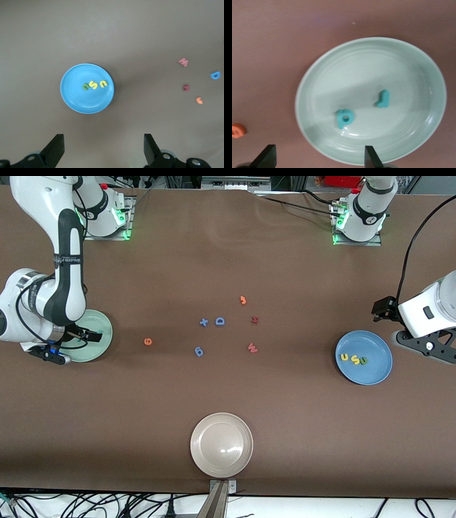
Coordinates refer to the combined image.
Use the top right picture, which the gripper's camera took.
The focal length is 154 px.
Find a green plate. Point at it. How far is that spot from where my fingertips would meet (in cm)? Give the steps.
Where the fingertips would meet: pixel (321, 149), depth ~ 16.4 cm
Green plate: pixel (362, 69), depth ~ 20.4 cm
Forward = object depth - fingertip depth = 20.4 - 16.4 = 4.0 cm
Right of the fingertips ~ 5.2 cm
Down from the fingertips ~ -9.2 cm
Distance = sqrt(forward**2 + right**2 + down**2) = sqrt(4.0**2 + 5.2**2 + (-9.2)**2) = 11.3 cm
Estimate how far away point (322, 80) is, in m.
0.211
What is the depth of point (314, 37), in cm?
19.2
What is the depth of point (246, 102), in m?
0.238
